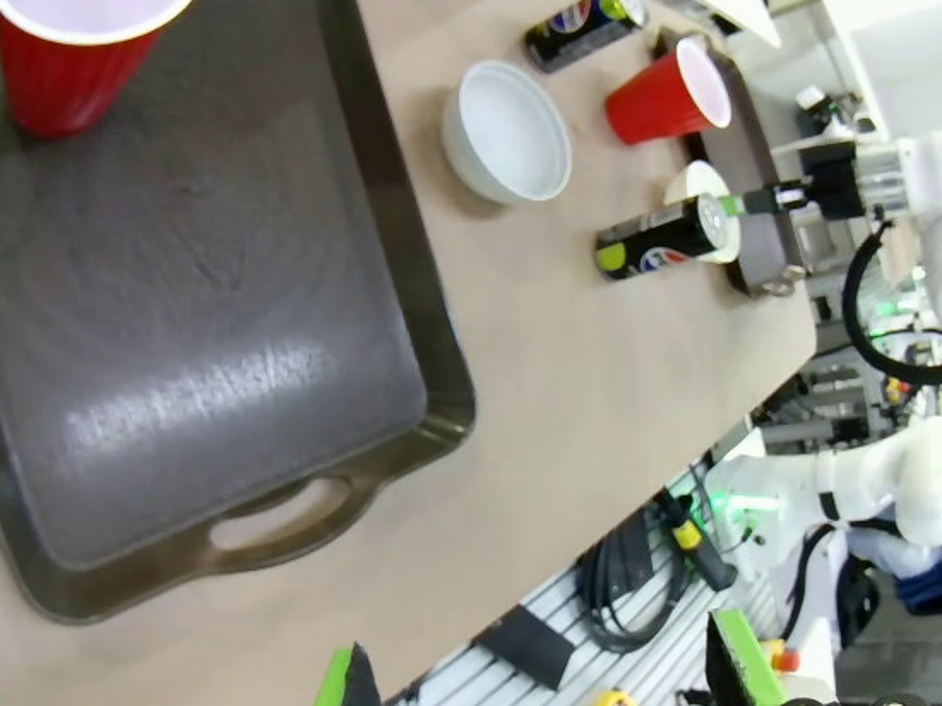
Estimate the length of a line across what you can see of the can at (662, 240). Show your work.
Actual size ≈ 4.7 cm
Opposite edges: (652, 213), (671, 265)
Size in the image = sqrt((671 - 652)^2 + (265 - 213)^2) = 55 px
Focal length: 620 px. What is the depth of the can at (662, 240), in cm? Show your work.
Depth = focal length * actual size / size in the image = 620 * 4.7 / 55 = 53.0 cm
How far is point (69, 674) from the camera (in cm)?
21.8
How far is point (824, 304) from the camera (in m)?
2.345
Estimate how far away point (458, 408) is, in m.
0.392
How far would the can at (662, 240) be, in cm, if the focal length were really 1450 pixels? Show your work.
Depth = focal length * actual size / size in the image = 1450 * 4.7 / 55 = 123.9 cm
